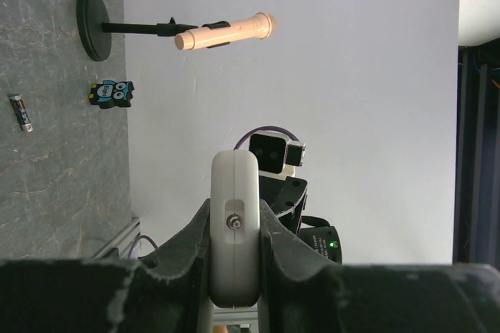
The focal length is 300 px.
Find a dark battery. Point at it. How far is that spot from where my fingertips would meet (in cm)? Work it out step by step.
Where the fingertips would meet: at (235, 206), depth ≈ 14.9 cm
Dark battery: at (15, 98), depth ≈ 31.7 cm
Forward = object depth − fingertip depth = 31.7 − 14.9 = 16.8 cm
Right of the fingertips ≈ -23.8 cm
Down from the fingertips ≈ -9.2 cm
Total distance = √(forward² + right² + down²) = √(16.8² + (-23.8)² + (-9.2)²) = 30.6 cm
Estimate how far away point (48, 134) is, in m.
0.391
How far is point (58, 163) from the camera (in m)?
0.414
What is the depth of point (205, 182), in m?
0.832
